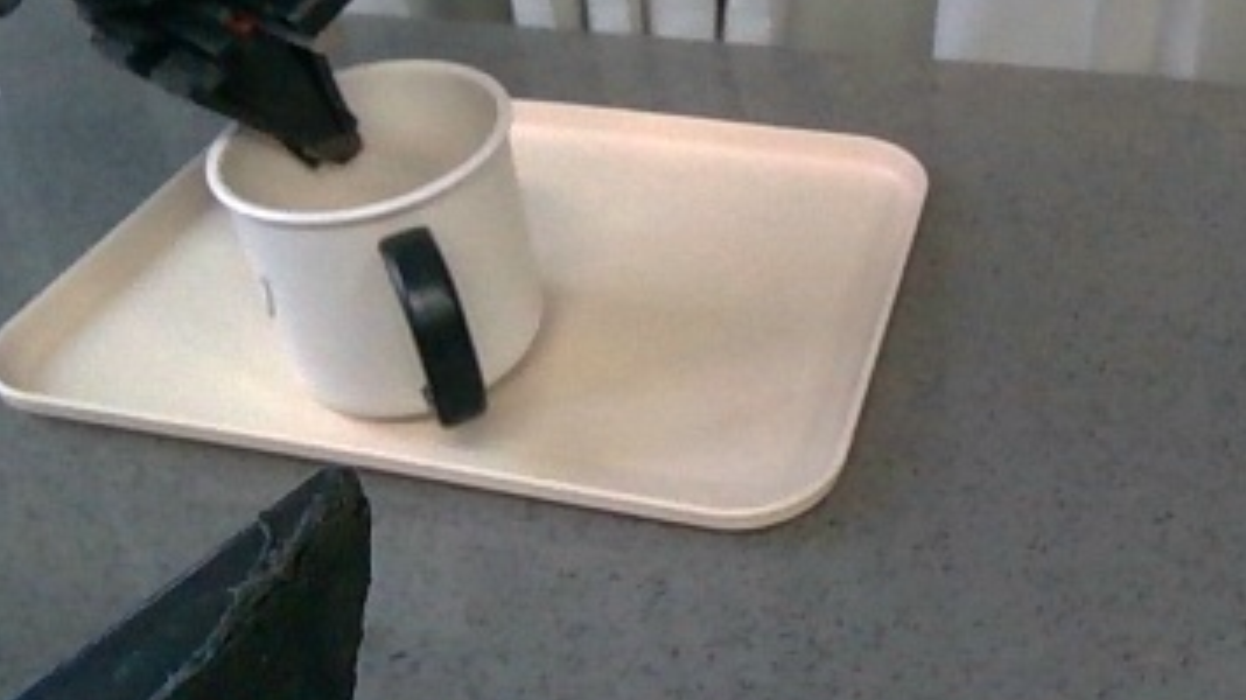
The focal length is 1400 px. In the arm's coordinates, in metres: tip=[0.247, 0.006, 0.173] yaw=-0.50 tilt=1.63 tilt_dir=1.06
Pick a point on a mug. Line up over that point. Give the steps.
Mug: at (393, 257)
Going straight down, the gripper lands: below the image
Offset right in the image ≈ -0.140 m
Offset up in the image ≈ 0.281 m
Image right, in the arm's axes = (cos(yaw), sin(yaw)) = (cos(-0.50), sin(-0.50)) = (0.878, -0.479)
Image up, in the arm's axes = (-sin(yaw), cos(yaw)) = (0.479, 0.878)
Move = offset right × image right + offset up × image up = -0.140 × (0.878, -0.479) + 0.281 × (0.479, 0.878) = (0.012, 0.314) m
New position = tip + move = (0.247, 0.006) + (0.012, 0.314) = (0.259, 0.320) m
Length of the move = √(0.012² + 0.314²) = 0.314 m
Already lined up (within 0.02 m)? 0.314 ≥ 0.02, so no
